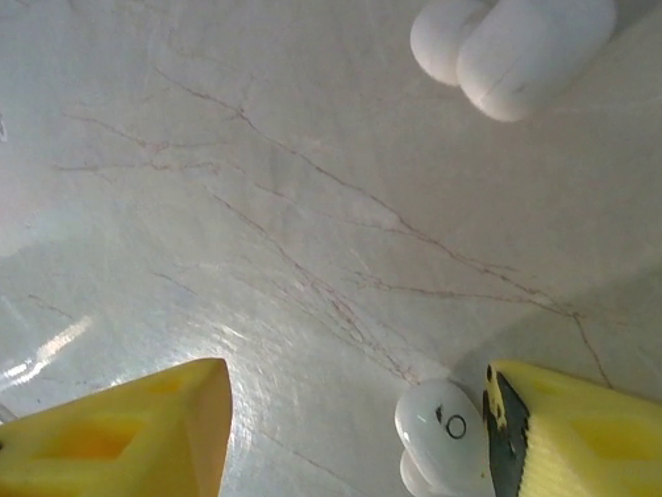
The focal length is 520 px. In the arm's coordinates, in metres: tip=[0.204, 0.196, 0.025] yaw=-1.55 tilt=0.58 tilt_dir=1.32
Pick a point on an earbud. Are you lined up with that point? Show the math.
Earbud: at (441, 433)
Going straight down, the gripper lands at: (403, 338)
Offset right in the image: about 0.013 m
Offset up in the image: about -0.012 m
Image right, in the arm's axes = (cos(yaw), sin(yaw)) = (cos(-1.55), sin(-1.55)) = (0.021, -1.000)
Image up, in the arm's axes = (-sin(yaw), cos(yaw)) = (1.000, 0.021)
Move = offset right * image right + offset up * image up = 0.013 * (0.021, -1.000) + (-0.012) * (1.000, 0.021) = (-0.012, -0.013) m
New position = tip + move = (0.204, 0.196) + (-0.012, -0.013) = (0.192, 0.183) m
Distance to move = sqrt((-0.012)^2 + (-0.013)^2) = 0.018 m
Lined up (within 0.02 m)? 0.018 < 0.02, so yes
